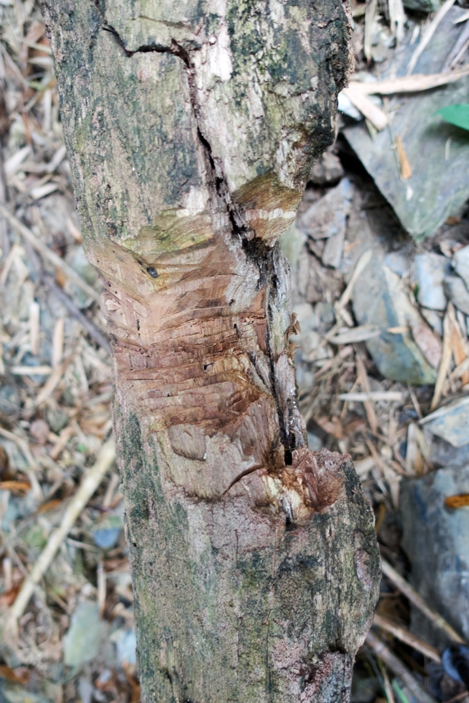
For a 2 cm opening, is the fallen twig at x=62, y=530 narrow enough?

Yes

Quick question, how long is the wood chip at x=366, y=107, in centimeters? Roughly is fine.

3

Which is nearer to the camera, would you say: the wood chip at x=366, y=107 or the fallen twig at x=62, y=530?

wood chip

